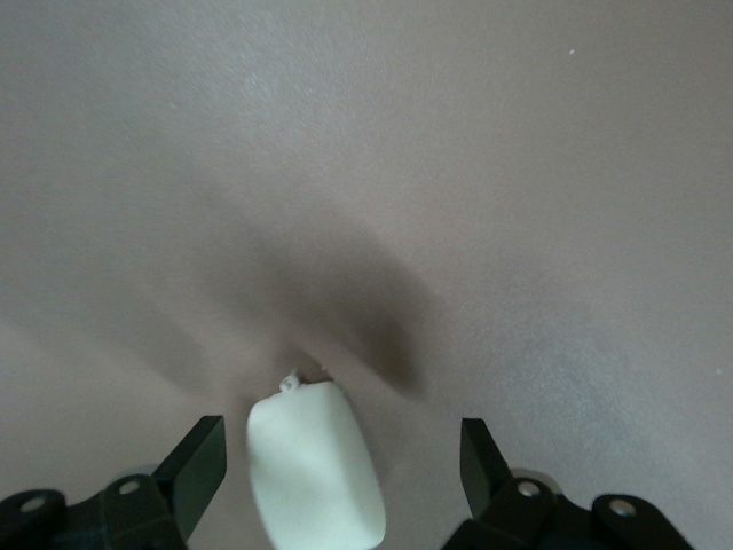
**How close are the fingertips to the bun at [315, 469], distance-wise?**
approx. 2.0cm

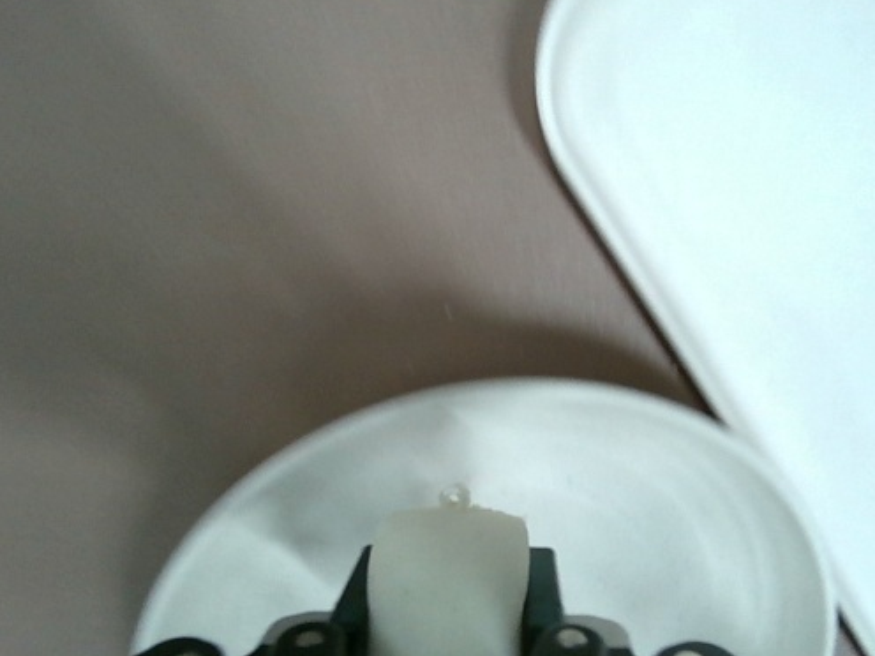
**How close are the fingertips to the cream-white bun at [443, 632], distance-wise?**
approx. 4.4cm

